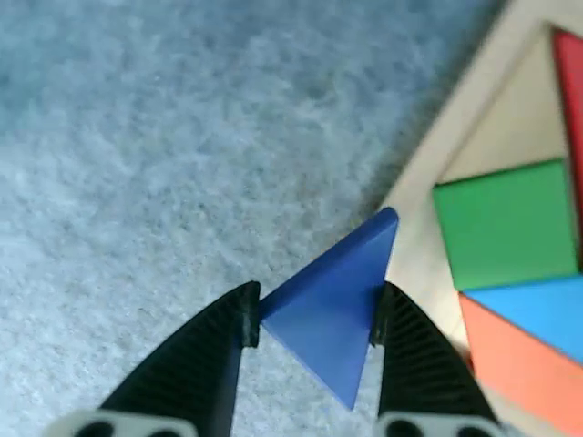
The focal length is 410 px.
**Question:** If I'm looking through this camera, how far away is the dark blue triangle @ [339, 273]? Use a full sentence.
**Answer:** Measured from the camera, the dark blue triangle @ [339, 273] is 11.3 centimetres away.

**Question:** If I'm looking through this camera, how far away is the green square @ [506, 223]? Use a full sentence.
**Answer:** Measured from the camera, the green square @ [506, 223] is 12.6 centimetres away.

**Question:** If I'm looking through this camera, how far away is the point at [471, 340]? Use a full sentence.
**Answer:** Measured from the camera, the point at [471, 340] is 14.5 centimetres away.

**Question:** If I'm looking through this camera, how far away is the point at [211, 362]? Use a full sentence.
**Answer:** Measured from the camera, the point at [211, 362] is 9.2 centimetres away.

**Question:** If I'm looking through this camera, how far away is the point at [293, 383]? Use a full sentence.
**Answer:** Measured from the camera, the point at [293, 383] is 18.5 centimetres away.

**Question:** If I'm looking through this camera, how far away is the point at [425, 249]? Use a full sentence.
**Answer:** Measured from the camera, the point at [425, 249] is 14.4 centimetres away.

